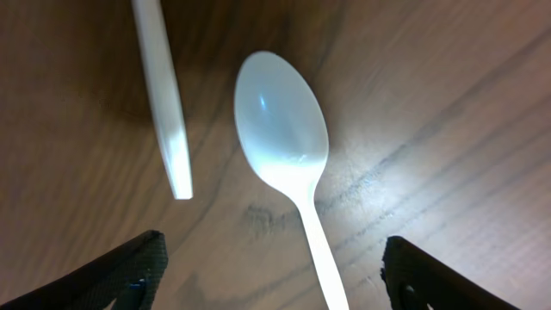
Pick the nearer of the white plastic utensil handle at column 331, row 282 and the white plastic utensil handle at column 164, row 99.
The white plastic utensil handle at column 164, row 99.

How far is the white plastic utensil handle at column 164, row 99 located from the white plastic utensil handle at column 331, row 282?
12.9 centimetres.

